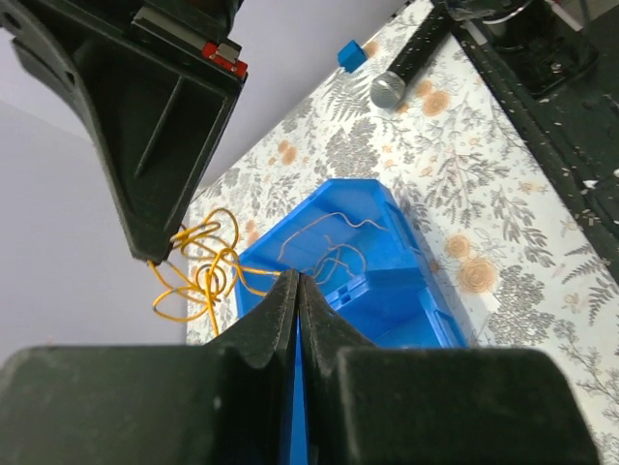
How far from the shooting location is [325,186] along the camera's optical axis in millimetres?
473

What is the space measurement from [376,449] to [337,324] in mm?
64

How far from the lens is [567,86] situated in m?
0.418

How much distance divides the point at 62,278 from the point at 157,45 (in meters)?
0.663

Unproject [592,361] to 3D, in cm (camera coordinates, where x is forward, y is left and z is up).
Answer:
(32.6, -25.3, -10.9)

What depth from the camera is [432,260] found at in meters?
0.463

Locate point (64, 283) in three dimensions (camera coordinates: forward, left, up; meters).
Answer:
(0.682, 0.431, -0.086)

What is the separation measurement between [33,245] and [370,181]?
23.86 inches

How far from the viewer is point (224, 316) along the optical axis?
730 millimetres

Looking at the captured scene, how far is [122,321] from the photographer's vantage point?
72.7cm

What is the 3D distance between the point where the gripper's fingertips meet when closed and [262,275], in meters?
0.432

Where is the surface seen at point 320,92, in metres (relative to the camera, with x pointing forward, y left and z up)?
(0.745, -0.037, 0.282)

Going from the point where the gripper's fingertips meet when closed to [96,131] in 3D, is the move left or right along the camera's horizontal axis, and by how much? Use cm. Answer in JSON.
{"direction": "left", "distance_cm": 8.3}

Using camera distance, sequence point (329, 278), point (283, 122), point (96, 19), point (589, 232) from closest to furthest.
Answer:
point (96, 19)
point (589, 232)
point (329, 278)
point (283, 122)

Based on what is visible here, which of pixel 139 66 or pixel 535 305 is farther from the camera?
pixel 535 305

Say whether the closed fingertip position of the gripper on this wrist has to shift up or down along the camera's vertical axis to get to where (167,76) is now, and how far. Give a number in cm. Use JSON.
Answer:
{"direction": "up", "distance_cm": 8.8}

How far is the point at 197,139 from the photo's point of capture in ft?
0.566

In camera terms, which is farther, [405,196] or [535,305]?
[405,196]

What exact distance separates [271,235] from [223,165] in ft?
1.658

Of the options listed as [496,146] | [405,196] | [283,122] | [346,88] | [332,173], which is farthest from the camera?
[283,122]

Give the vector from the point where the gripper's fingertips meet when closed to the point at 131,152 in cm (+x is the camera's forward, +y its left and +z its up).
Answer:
(1.2, 7.2, 5.4)

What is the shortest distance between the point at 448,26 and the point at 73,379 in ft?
2.150

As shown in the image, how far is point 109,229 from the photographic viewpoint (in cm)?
80.5

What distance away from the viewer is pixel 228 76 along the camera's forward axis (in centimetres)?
16.4

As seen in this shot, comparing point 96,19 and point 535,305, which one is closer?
point 96,19

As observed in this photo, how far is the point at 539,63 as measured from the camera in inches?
17.43

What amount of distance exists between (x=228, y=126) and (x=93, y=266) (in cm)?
41.4
